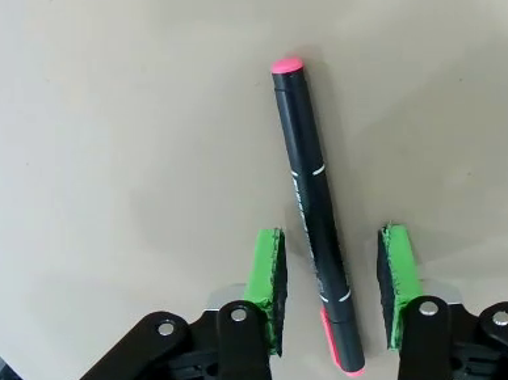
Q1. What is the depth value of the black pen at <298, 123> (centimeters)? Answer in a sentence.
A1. The black pen at <298, 123> has a depth from the camera of 13.8 centimeters.

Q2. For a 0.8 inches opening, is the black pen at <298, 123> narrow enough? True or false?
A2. True.

